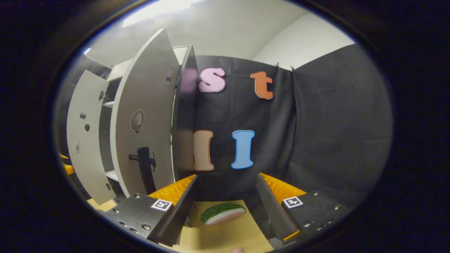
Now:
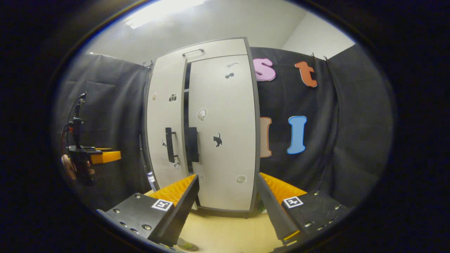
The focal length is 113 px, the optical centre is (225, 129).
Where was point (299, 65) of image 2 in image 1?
[255, 75]
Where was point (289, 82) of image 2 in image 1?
[239, 93]
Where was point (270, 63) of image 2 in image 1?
[222, 73]
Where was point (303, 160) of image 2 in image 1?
[251, 176]
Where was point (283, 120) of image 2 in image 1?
[226, 134]
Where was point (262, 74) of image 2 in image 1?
[210, 84]
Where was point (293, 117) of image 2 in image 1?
[238, 131]
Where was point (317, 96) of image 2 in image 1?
[271, 109]
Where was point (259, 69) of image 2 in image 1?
[209, 80]
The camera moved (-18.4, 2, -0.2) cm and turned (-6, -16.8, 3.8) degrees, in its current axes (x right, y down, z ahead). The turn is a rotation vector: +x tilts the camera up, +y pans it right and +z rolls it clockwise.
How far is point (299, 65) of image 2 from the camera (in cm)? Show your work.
Match in image 1: (255, 75)
Lens distortion: too large to triangulate
Estimated depth ~ 63.5 cm
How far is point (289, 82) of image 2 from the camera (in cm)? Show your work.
Match in image 1: (239, 93)
Lens distortion: too large to triangulate
Estimated depth ~ 67.4 cm
